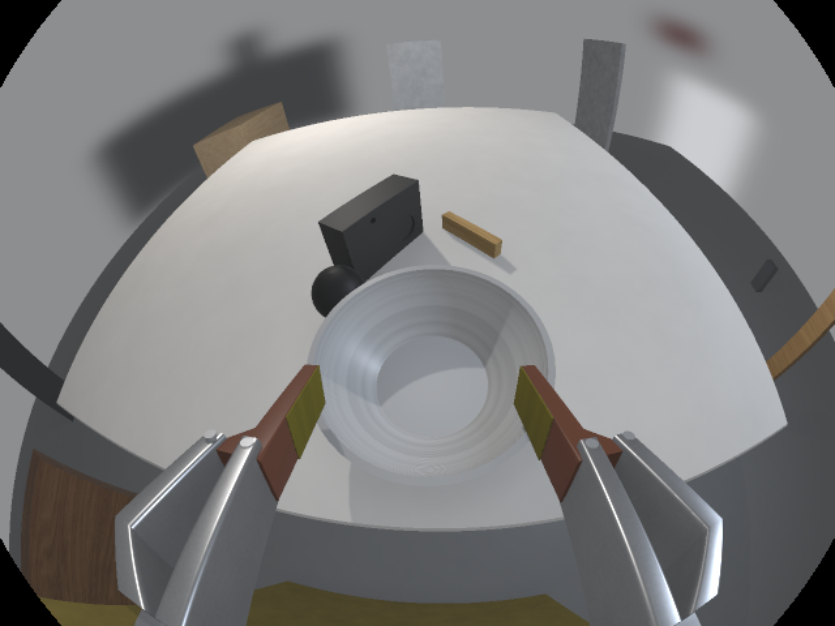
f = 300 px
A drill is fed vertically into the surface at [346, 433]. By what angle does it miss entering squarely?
60°.

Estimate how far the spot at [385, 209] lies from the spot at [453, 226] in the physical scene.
7.7 cm.

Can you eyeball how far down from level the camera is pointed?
51°.

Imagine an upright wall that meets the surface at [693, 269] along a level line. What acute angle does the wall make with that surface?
90°.

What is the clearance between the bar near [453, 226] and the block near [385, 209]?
2.0 cm.

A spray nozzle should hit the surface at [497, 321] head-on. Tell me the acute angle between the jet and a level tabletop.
38°.

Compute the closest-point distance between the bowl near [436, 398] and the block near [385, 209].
4.3 cm.

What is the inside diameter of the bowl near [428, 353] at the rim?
12.9 cm.

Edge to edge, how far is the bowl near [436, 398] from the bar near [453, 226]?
7.1 cm.

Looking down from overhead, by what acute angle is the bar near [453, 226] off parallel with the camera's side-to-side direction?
50°.

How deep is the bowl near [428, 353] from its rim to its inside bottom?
3.7 cm.

